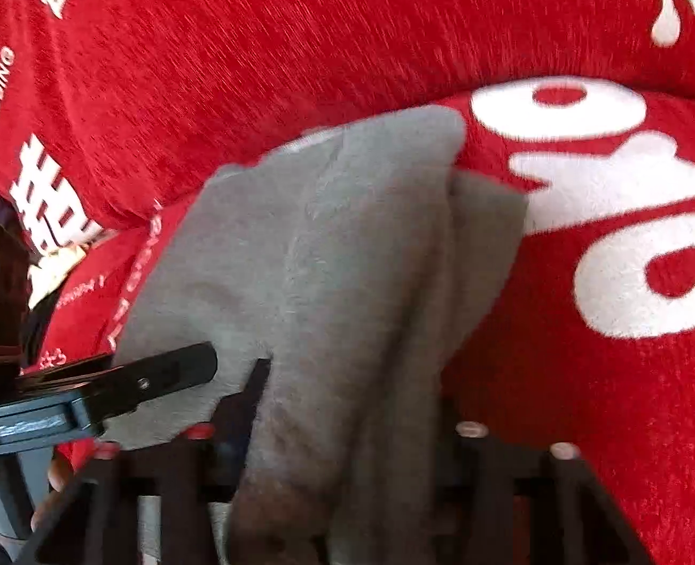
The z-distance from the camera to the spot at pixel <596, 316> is one hundred millimetres.
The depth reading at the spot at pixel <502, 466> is sixty-three millimetres.
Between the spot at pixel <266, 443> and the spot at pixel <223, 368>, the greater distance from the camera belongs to the spot at pixel <223, 368>.
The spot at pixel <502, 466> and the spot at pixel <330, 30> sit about two hundred twenty-eight millimetres from each other.
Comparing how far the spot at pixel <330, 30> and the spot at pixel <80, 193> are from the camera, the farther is the spot at pixel <80, 193>.
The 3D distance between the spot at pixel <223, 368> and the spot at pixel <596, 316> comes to one hundred sixty-three millimetres.
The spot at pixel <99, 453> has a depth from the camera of fifty-nine millimetres.
